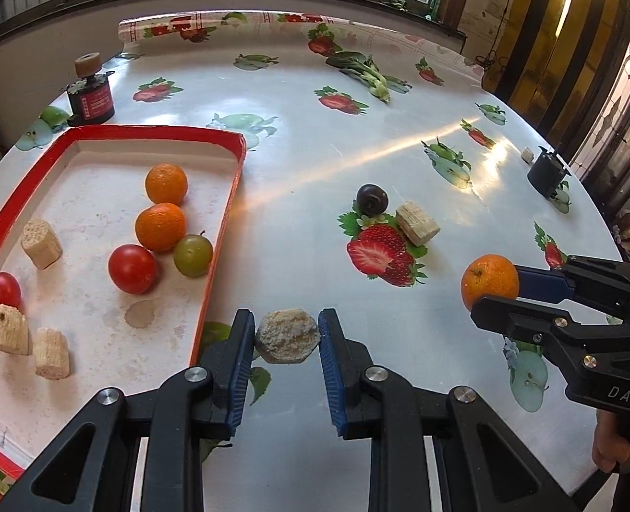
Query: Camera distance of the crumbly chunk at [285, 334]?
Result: 4.5 in
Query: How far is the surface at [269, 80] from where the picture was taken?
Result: 15.4 in
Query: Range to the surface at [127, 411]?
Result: 2.5 in
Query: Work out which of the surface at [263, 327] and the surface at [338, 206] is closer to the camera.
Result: the surface at [263, 327]
